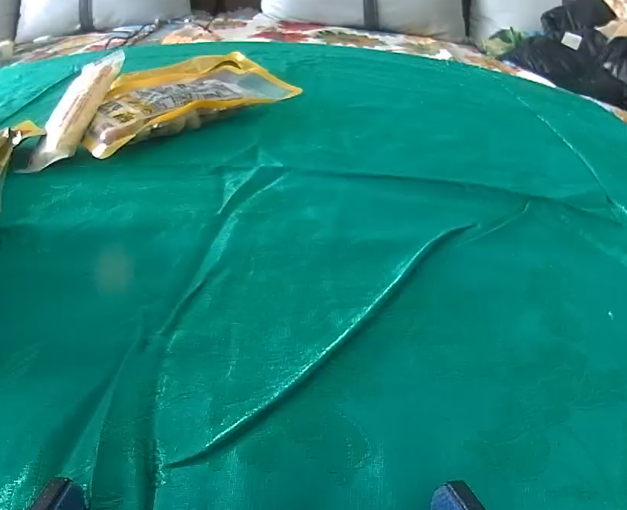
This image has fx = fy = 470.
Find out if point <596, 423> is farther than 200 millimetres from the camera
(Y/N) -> N.
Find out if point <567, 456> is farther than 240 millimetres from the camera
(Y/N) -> N.
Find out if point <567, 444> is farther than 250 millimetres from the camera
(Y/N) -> N.
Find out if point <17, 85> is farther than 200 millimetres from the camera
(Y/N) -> Y.
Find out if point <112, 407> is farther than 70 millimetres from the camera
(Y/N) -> Y.
